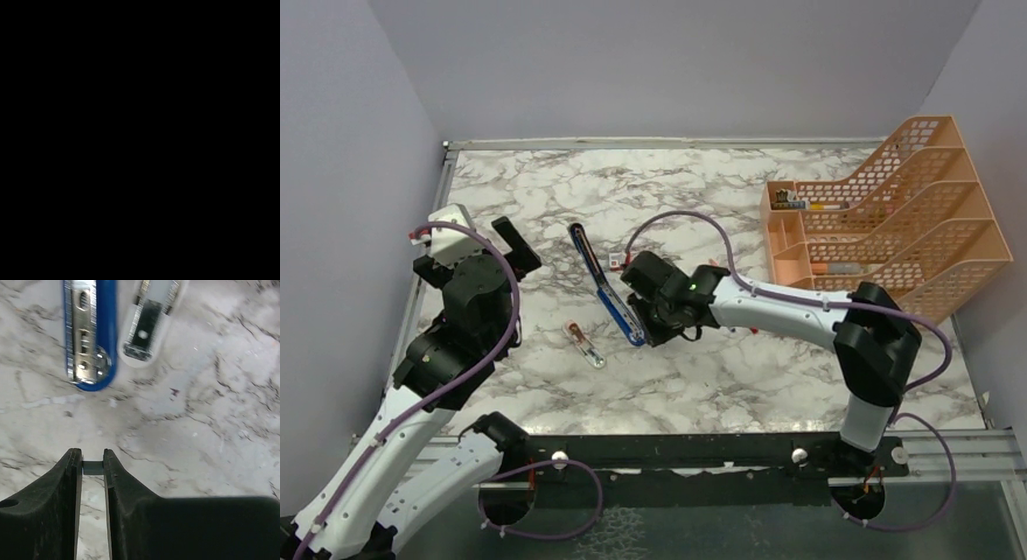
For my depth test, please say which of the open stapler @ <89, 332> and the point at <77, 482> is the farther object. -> open stapler @ <89, 332>
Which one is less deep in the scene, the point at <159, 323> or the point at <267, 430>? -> point at <159, 323>
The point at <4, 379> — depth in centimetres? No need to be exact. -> 19
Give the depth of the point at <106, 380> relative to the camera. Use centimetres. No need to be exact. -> 18
